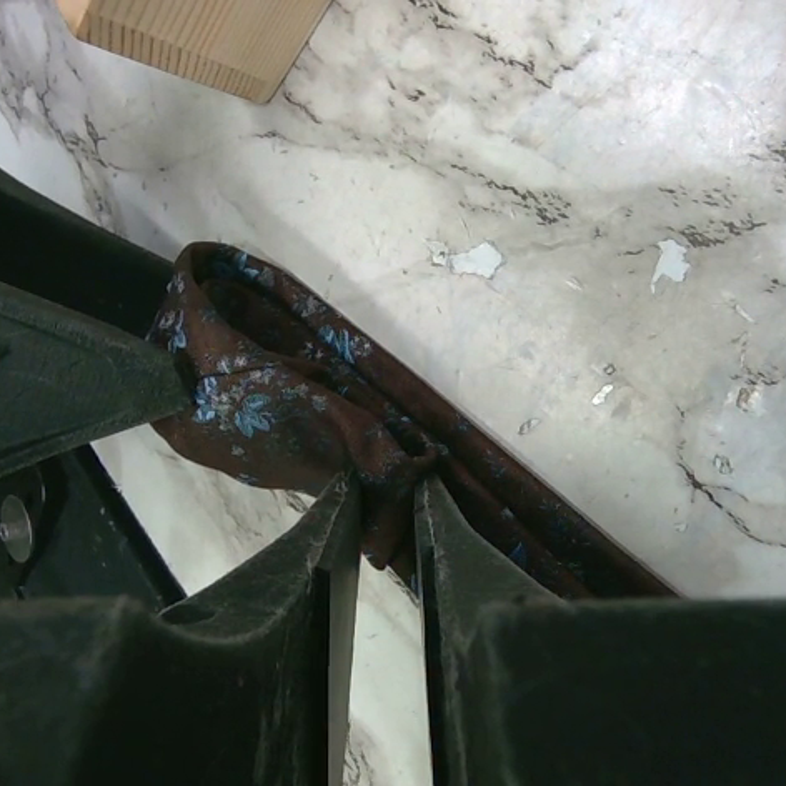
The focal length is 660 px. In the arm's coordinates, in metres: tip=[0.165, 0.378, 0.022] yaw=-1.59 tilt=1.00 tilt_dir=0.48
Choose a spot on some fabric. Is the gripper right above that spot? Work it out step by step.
Fabric: at (298, 400)
Going straight down, the gripper lands at: (422, 483)
Error right in the image ≈ -0.009 m
Error up in the image ≈ 0.021 m
Image right, in the arm's axes = (cos(yaw), sin(yaw)) = (cos(-1.59), sin(-1.59)) = (-0.019, -1.000)
Image up, in the arm's axes = (-sin(yaw), cos(yaw)) = (1.000, -0.019)
Move = error right × image right + error up × image up = -0.009 × (-0.019, -1.000) + 0.021 × (1.000, -0.019) = (0.021, 0.009) m
Goal = tip + move = (0.165, 0.378) + (0.021, 0.009) = (0.186, 0.387) m
Distance to move = √(0.021² + 0.009²) = 0.023 m
Lined up (within 0.02 m)? 0.023 ≥ 0.02, so no
